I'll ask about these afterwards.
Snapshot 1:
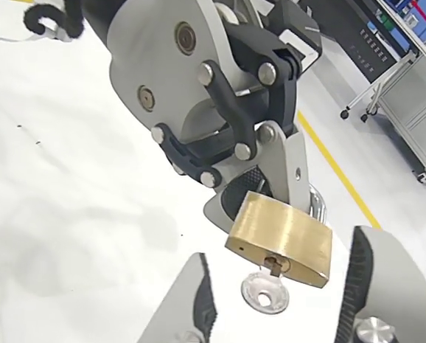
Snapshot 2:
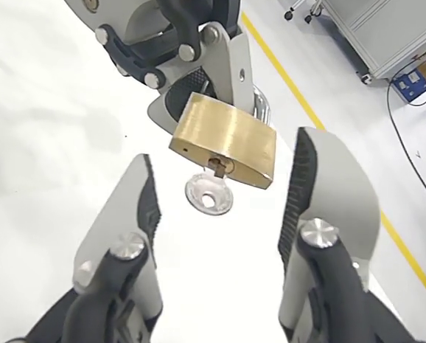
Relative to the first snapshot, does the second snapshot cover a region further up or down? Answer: down
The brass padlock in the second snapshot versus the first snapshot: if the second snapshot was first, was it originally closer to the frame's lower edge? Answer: no
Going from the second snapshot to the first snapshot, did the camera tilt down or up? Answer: up
